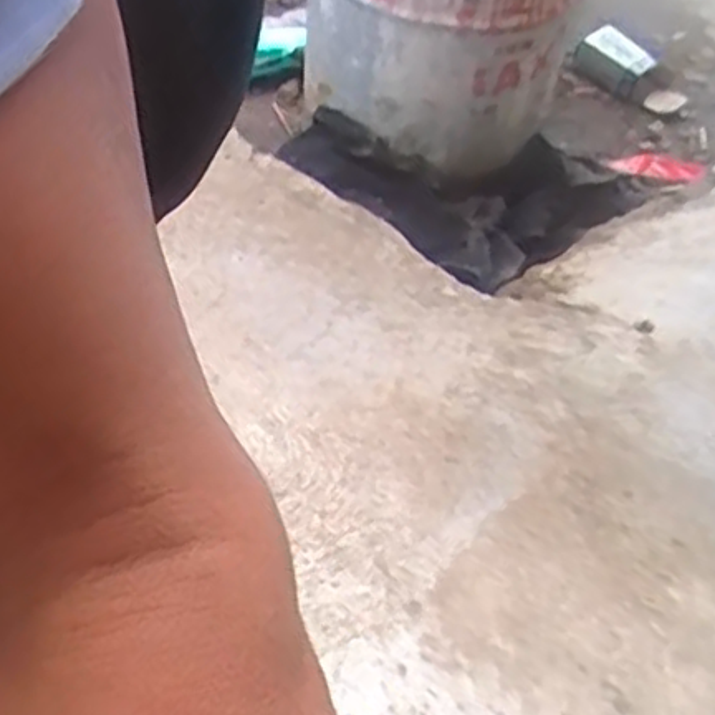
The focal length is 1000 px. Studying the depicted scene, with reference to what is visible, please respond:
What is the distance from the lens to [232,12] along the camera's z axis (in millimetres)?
292

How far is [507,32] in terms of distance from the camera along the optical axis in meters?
0.991

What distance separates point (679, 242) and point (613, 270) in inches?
2.64

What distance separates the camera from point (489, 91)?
41.36 inches

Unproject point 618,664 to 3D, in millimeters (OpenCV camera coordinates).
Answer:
(130, 153, 525)

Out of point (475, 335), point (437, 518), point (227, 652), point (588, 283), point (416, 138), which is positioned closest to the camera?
point (227, 652)

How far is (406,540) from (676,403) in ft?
0.746

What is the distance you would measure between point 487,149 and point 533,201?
3.08 inches

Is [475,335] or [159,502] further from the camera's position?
[475,335]

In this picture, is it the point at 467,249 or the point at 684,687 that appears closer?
the point at 684,687

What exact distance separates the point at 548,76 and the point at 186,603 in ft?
3.337

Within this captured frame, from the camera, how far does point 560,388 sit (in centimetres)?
68.3

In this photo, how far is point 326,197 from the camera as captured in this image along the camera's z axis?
918 millimetres

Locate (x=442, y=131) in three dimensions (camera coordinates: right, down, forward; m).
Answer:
(0.092, -0.245, 1.081)

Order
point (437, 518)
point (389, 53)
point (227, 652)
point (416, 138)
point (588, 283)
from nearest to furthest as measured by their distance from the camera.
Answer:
point (227, 652) < point (437, 518) < point (588, 283) < point (389, 53) < point (416, 138)

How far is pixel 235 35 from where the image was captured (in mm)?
295

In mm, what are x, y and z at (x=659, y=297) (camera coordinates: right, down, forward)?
(236, -48, 802)

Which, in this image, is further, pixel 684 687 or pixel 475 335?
pixel 475 335

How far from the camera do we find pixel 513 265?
997mm

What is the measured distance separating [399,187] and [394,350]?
333 millimetres

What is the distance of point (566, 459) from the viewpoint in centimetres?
63.0

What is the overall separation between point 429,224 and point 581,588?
52.2 cm

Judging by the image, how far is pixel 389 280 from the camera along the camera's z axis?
803 millimetres
